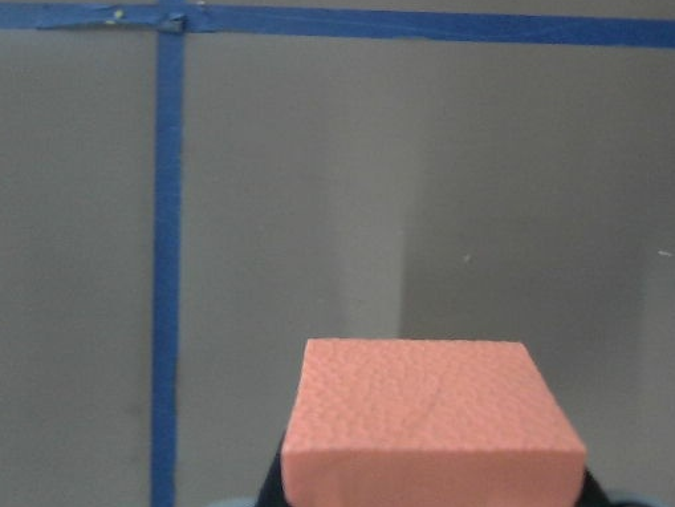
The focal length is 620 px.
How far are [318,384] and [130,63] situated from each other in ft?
0.484

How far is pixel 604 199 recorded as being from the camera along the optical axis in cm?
21.6

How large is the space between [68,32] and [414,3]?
0.412 ft

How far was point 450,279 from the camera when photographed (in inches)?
8.77

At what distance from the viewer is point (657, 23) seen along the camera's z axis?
8.21 inches

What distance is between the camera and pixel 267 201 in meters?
0.226

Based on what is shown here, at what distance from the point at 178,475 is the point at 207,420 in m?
0.024

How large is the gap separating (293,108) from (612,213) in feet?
0.396

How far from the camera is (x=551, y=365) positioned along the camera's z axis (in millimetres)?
222

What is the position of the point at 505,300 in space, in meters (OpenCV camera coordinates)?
(0.061, 0.017, 0.222)

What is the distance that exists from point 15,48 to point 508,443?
21.8cm

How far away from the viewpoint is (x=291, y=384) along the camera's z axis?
231 millimetres

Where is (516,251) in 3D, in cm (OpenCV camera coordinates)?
(6.5, -0.1, 22.0)

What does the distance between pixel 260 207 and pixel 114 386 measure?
8.7cm

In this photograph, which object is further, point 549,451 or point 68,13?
point 68,13

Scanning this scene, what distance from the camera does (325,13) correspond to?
0.715 ft

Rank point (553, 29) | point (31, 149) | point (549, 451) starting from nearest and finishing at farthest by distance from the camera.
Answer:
point (549, 451) < point (553, 29) < point (31, 149)

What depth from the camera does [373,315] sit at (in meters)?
0.226

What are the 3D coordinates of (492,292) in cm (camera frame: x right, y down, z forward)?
(5.7, 1.4, 22.2)

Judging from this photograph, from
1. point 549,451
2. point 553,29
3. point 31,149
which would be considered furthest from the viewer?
point 31,149

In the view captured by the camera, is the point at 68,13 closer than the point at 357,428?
No

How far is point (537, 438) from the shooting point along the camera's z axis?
121 mm

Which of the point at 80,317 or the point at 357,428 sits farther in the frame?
the point at 80,317
